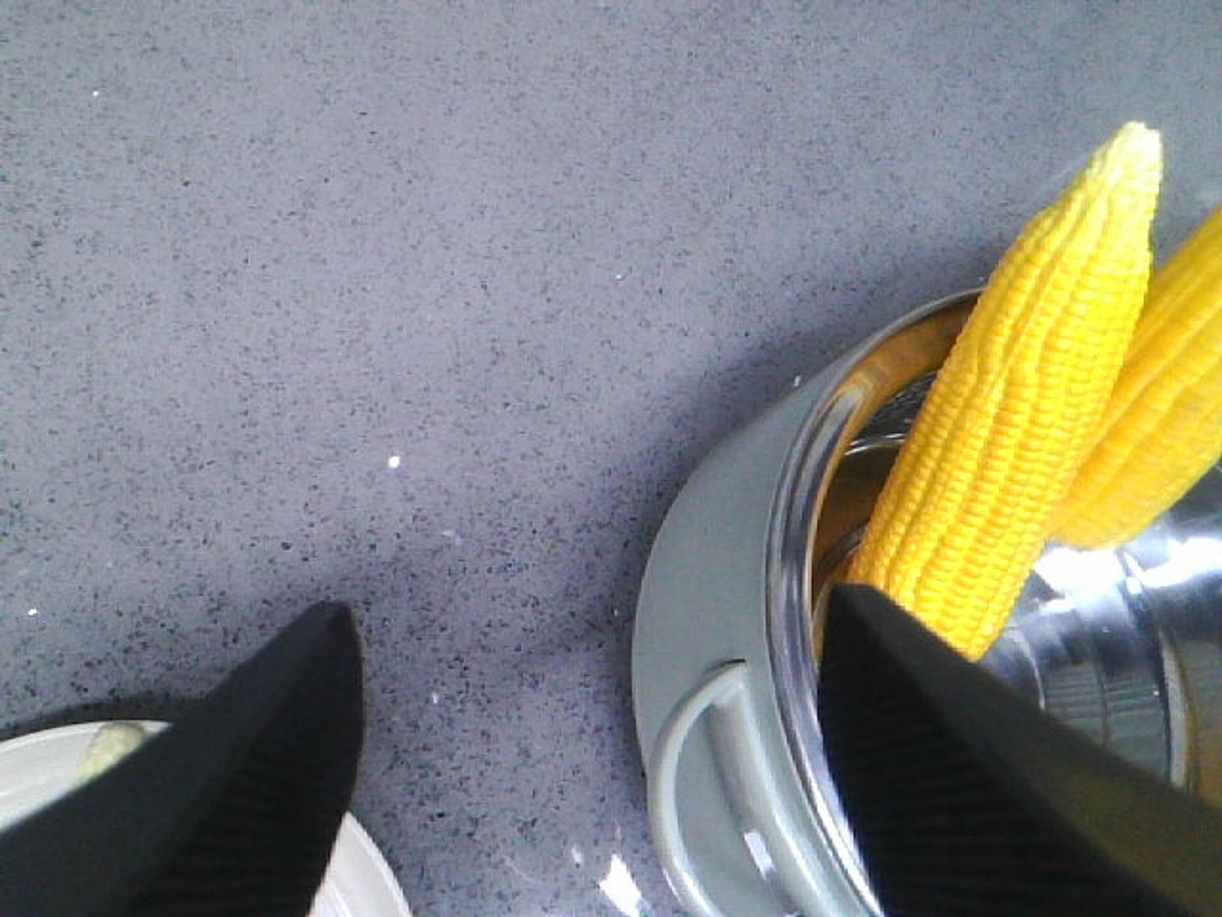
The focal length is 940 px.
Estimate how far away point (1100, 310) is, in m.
0.264
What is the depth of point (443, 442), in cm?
39.4
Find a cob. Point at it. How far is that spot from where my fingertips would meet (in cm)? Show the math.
Where the fingertips would meet: pixel (591, 658), depth: about 12.0 cm
Cob: pixel (986, 467), depth: about 27.8 cm
Ahead = object depth - fingertip depth = 27.8 - 12.0 = 15.8 cm
Right of the fingertips: about 11.6 cm
Down from the fingertips: about -1.7 cm
Straight-line distance = sqrt(ahead^2 + right^2 + down^2) = sqrt(15.8^2 + 11.6^2 + (-1.7)^2) = 19.7 cm
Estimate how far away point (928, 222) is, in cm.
51.5
